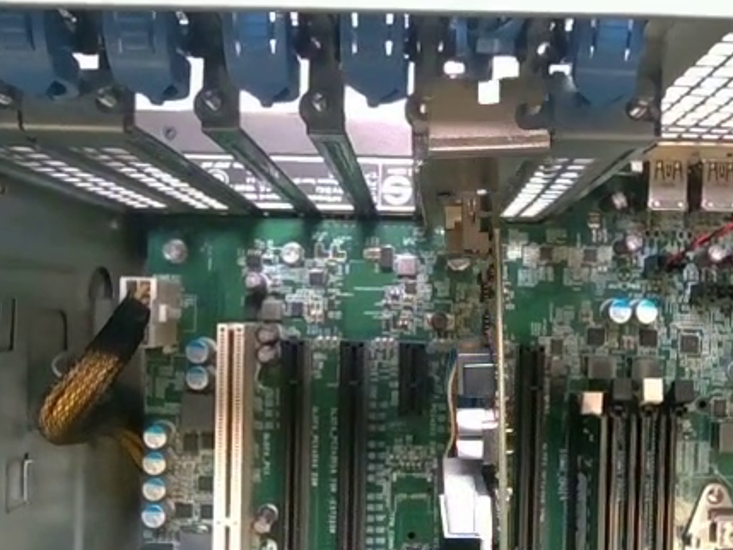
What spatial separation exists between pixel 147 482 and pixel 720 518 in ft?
0.652

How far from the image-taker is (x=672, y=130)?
7.48 inches

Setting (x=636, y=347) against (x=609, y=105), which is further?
(x=636, y=347)

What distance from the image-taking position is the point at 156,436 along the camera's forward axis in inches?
9.18

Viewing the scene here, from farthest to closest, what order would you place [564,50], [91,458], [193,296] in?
[193,296] > [91,458] > [564,50]

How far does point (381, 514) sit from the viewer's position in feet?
0.765

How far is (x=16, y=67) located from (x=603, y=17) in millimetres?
99

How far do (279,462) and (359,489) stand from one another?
0.030 meters

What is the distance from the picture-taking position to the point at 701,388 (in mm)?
227

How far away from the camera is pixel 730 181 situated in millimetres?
216

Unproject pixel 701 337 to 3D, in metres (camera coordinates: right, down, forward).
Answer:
(0.119, 0.022, 0.229)

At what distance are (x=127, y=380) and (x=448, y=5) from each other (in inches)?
7.44

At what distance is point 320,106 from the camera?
0.432 ft

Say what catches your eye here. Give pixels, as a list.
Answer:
- gpu (472,467)

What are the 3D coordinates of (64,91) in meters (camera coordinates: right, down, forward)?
(-0.056, -0.034, 0.131)

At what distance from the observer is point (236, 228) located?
0.244 metres

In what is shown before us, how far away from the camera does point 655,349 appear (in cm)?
23.0

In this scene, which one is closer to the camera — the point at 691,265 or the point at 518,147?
the point at 518,147
